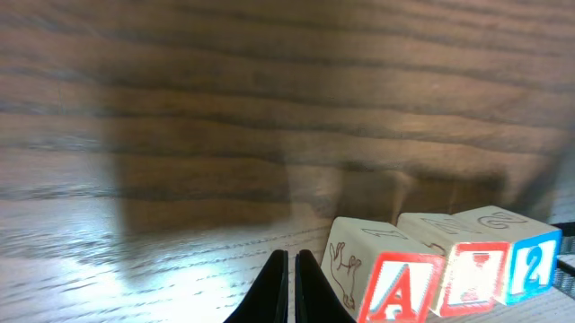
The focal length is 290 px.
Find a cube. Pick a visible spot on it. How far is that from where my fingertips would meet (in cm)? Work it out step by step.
Where the fingertips would meet: at (286, 265), depth ≈ 9.5 cm
Cube: at (382, 268), depth ≈ 9.5 cm
Ahead = object depth − fingertip depth = 9.5 − 9.5 = 0.0 cm
Right of the fingertips ≈ 3.1 cm
Down from the fingertips ≈ 0.1 cm
Total distance = √(ahead² + right² + down²) = √(0.0² + 3.1² + 0.1²) = 3.1 cm
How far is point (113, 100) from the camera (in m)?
0.087
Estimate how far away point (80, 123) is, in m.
0.085
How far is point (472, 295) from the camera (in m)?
0.112
